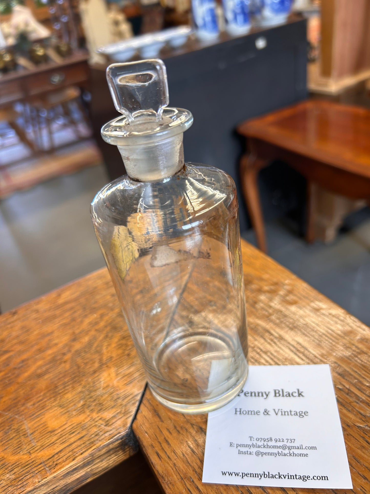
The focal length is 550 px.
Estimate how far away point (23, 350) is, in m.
0.291
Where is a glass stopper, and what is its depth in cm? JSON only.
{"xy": [139, 88], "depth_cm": 20.1}
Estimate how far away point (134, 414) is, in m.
0.247
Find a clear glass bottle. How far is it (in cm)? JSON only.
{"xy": [172, 249], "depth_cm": 22.3}
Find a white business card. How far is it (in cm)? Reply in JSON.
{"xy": [279, 432], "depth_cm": 22.8}
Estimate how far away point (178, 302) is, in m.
0.269
